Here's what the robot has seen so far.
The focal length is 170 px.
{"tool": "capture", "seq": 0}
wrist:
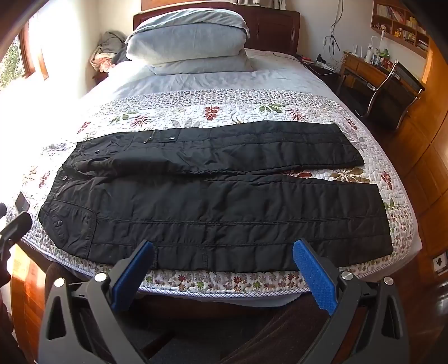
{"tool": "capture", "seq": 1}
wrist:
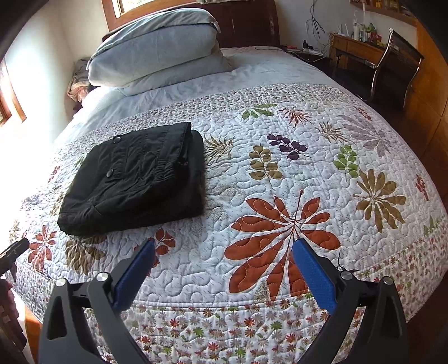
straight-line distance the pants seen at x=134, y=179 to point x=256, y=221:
218 mm
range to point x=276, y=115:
426 mm
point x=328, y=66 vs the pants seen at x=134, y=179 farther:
Point x=328, y=66
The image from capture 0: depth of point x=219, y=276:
274 mm
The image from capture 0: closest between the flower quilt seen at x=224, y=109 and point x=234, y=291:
Point x=234, y=291
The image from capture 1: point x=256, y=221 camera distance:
256 mm
